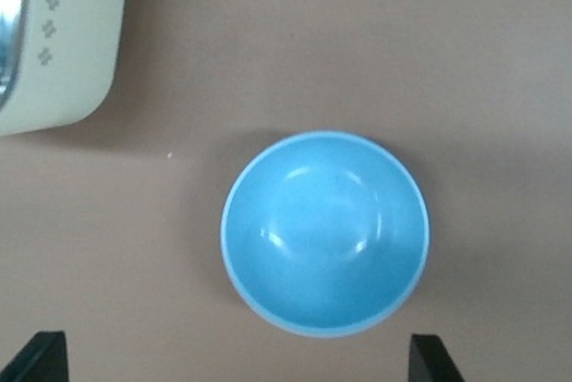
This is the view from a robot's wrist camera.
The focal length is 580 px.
In the camera view, which horizontal direction from the gripper is the blue bowl at x=324, y=232 in?
right
Is a 10 cm forward movement of the gripper going to undershoot the blue bowl at x=324, y=232 with the fingertips? Yes or no?
yes
